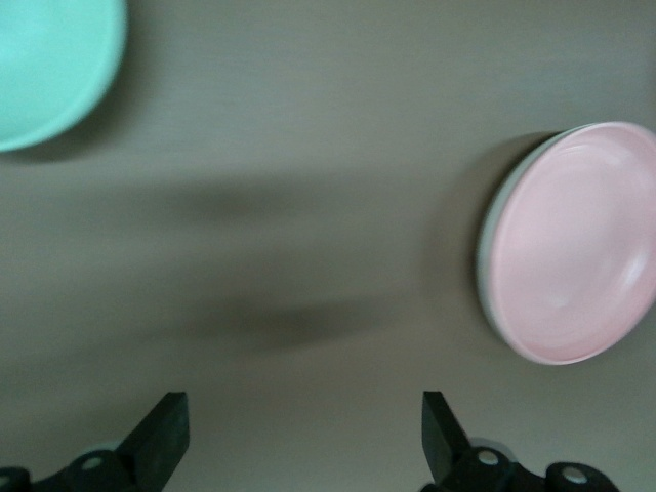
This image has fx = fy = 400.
The up/down move of the end effector in its own frame that lines it up with the pink plate near <568, 248> is 1.9 in up.
The up/down move of the end effector in its own frame that lines it up with the light blue plate near <63, 46> is 6.5 in up.
Projected onto the approach axis, the distance from the fingertips to the light blue plate near <63, 46> comes to 2.2 in.
To center on the light blue plate near <63, 46>, the arm must translate left.
Only counting the approach direction, the pink plate near <568, 248> is forward of the fingertip plane by 7.3 in.
Measured left/right from the fingertips, the pink plate near <568, 248> sits 8.6 in to the right.
